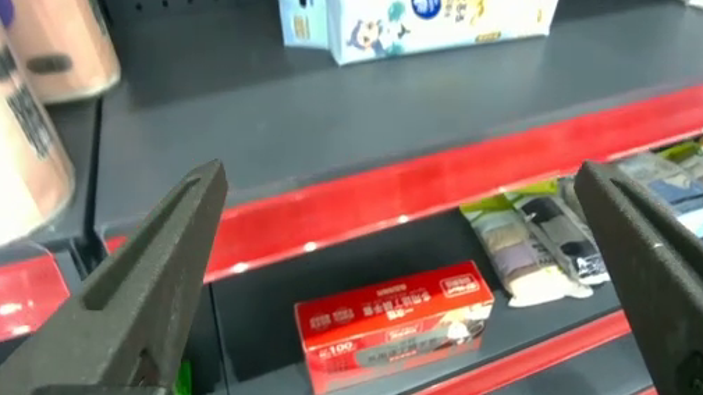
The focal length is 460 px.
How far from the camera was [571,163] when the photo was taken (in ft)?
1.103

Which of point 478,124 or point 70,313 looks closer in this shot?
point 70,313

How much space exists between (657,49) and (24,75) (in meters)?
0.474

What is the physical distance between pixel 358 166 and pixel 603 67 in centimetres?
23.8

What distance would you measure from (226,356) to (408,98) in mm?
494

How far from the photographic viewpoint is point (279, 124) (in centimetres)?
33.0

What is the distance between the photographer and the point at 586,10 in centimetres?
46.4

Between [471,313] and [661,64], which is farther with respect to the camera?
[471,313]

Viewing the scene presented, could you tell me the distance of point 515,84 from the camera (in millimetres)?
357

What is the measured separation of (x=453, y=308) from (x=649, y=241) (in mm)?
478

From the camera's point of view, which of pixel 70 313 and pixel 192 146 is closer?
pixel 70 313

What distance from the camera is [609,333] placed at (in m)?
0.683

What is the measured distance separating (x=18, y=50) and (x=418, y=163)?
292 millimetres

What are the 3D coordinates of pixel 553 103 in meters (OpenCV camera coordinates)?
(0.150, -0.070, 0.335)

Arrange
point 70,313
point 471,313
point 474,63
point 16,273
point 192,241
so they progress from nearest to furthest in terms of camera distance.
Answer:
point 70,313
point 192,241
point 16,273
point 474,63
point 471,313

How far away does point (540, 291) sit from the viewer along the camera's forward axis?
2.205 ft

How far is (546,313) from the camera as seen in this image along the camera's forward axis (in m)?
0.671

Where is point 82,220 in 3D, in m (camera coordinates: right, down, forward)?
(-0.157, 0.013, 0.273)

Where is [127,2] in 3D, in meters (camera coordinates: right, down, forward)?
(-0.224, -0.196, 0.463)

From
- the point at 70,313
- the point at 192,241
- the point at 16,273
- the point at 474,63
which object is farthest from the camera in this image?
the point at 474,63

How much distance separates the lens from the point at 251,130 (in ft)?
1.069

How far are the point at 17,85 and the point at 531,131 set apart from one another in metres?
0.306

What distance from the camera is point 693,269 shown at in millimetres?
89
